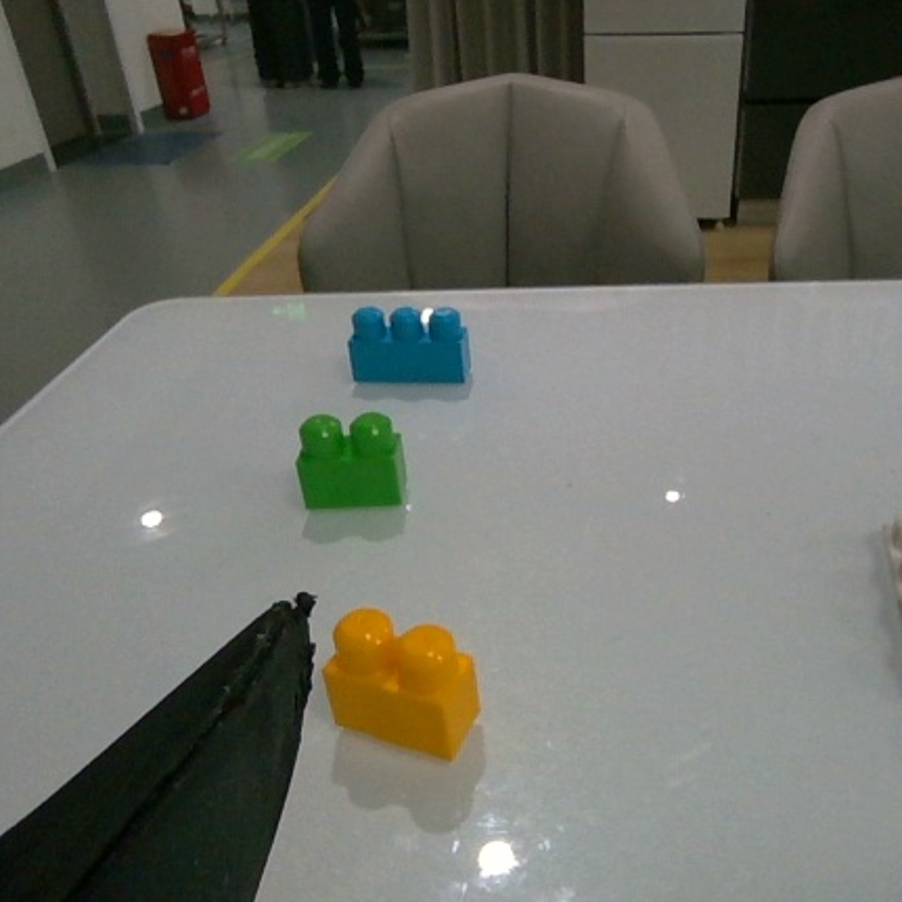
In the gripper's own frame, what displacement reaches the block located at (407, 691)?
Left by 7.3 centimeters / down by 22.3 centimeters / forward by 18.1 centimeters
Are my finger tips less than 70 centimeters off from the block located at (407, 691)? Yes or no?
Yes
